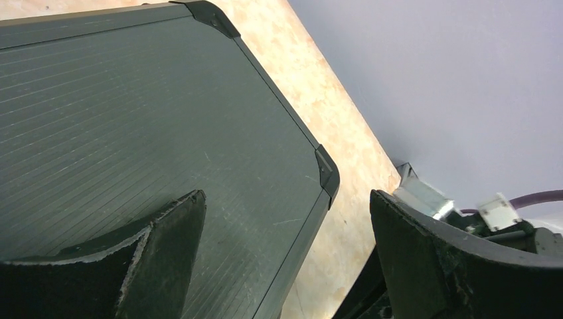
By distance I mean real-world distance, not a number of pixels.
Measured point to point, the point at (457, 95) and the point at (287, 132) are 21.6 inches apart.
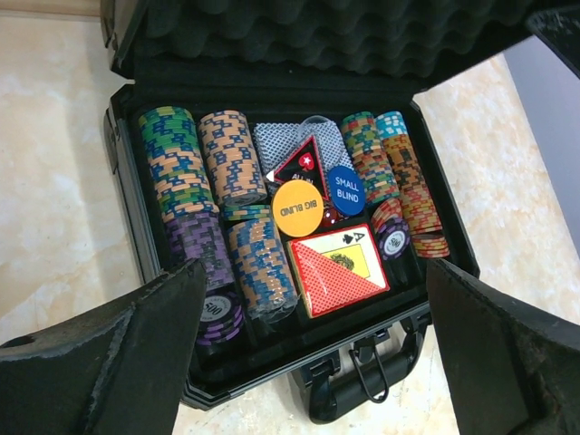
Measured point to point, the point at (137, 77) and the point at (462, 412) are 10.4 inches apart.
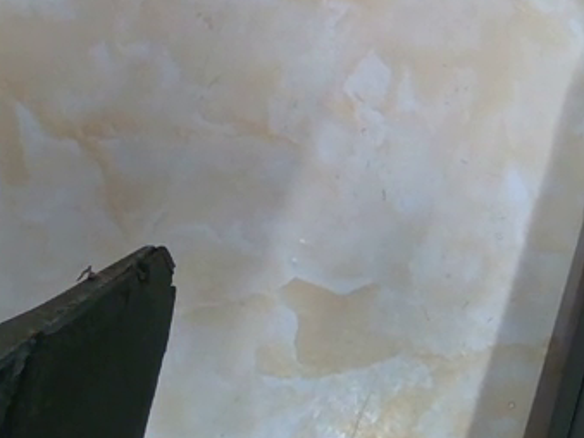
Measured point to point, the point at (424, 73) and the point at (369, 78) are 0.8 inches apart.
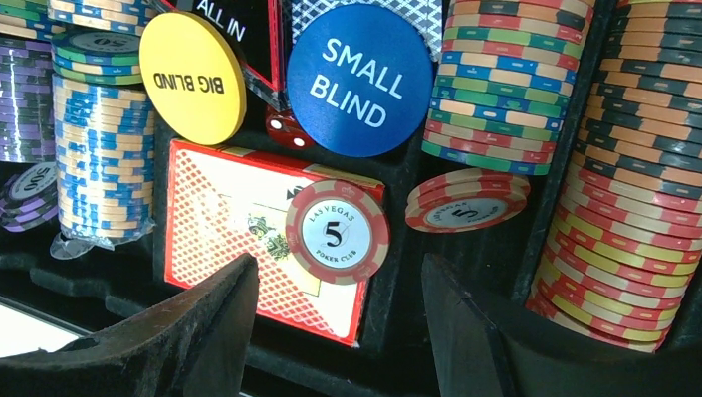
Measured point to point, the point at (353, 115) and the point at (166, 221) are 3.9 inches apart.
